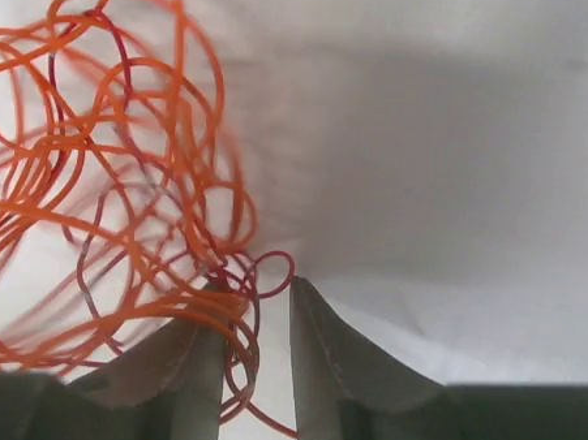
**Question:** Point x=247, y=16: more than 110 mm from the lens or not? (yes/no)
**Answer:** Yes.

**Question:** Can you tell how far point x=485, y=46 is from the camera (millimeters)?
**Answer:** 121 mm.

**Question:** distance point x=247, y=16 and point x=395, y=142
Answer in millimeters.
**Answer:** 54 mm.

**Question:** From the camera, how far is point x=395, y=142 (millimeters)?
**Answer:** 137 mm.

